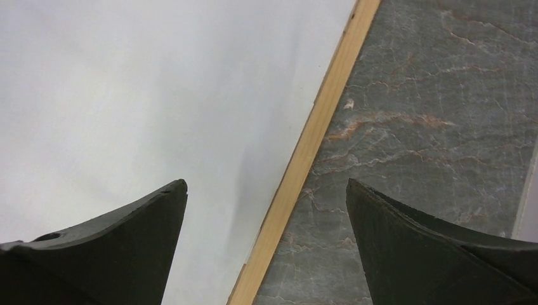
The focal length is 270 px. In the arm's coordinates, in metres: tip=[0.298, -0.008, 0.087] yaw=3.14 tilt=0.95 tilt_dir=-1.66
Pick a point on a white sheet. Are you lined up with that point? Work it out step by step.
White sheet: pixel (159, 89)
Going straight down, the gripper lands at: (255, 180)
Offset right in the picture ≈ -0.078 m
Offset up in the picture ≈ 0.074 m
Picture right, in the arm's axes = (cos(yaw), sin(yaw)) = (cos(3.14), sin(3.14)) = (-1.000, 0.002)
Picture up, in the arm's axes = (-sin(yaw), cos(yaw)) = (-0.002, -1.000)
Move = offset right * picture right + offset up * picture up = -0.078 * (-1.000, 0.002) + 0.074 * (-0.002, -1.000) = (0.078, -0.074) m
Target = tip + move = (0.298, -0.008) + (0.078, -0.074) = (0.376, -0.082) m
Length of the move = sqrt(0.078^2 + (-0.074)^2) = 0.108 m
Lined up (within 0.02 m)? 0.108 >= 0.02, so no
